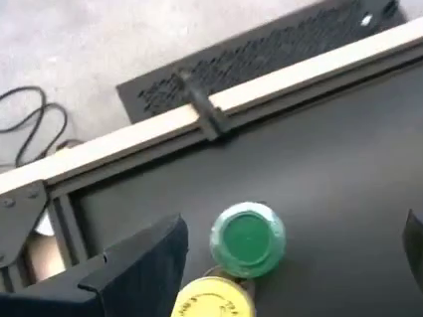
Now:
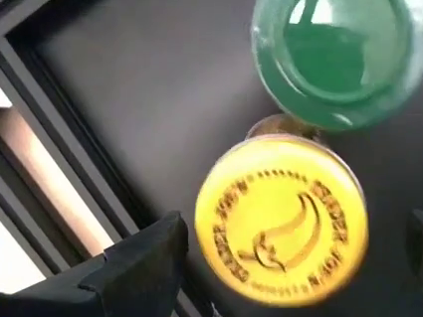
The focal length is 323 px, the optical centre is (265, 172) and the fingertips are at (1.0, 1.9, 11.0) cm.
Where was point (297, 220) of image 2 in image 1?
out of view
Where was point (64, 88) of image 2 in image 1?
[88, 228]
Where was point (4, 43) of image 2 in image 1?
[65, 197]
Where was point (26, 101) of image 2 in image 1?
[64, 233]
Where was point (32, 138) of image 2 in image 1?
[54, 258]
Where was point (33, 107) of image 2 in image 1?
[67, 238]
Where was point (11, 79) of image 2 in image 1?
[60, 219]
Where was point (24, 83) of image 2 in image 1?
[67, 222]
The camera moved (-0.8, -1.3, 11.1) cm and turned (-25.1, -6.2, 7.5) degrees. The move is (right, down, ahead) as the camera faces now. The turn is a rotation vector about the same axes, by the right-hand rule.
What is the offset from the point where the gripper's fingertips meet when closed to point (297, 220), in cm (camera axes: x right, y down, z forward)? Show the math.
Match in image 1: out of view, so can't triangulate
Depth by eye ≈ 8.5 cm
Right of the camera = (x - centre x) * depth / focal length = (297 - 265) * 8.5 / 323 = 0.8 cm
Down from the camera = (y - centre y) * depth / focal length = (220 - 172) * 8.5 / 323 = 1.3 cm
From the fingertips = (right, down, depth) - fingertips = (0.8, 1.3, 8.5) - (1.0, 1.9, 11.0) = (-0.2, -0.6, -2.5) cm
Would the fingertips close on that exact spot? maybe
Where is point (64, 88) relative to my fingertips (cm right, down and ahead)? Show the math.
Match in image 1: (88, 228)
Lens distortion: small
With the camera's turn undone = (88, 228) rotated by (25.1, 6.2, -7.5) degrees = (130, 105)
Shift in x = 130 - 64 = 66 px
Pixels from centre = 130 - 265 = -135 px
Depth = (focal length * move right - pixels from centre * move ahead) / shift = (323 * (-0.8) - (-135) * 11.1) / 66 = (-258.4 - (-1498.5)) / 66 = 1240.1 / 66 = 18.8 cm
Right of the camera ≈ -11.9 cm
Down from the camera ≈ -4.9 cm
From the fingertips = (right, down, depth) - fingertips = (-11.9, -4.9, 18.8) - (1.0, 1.9, 11.0) = (-12.9, -6.8, 7.8) cm
Would the fingertips close on that exact spot? no
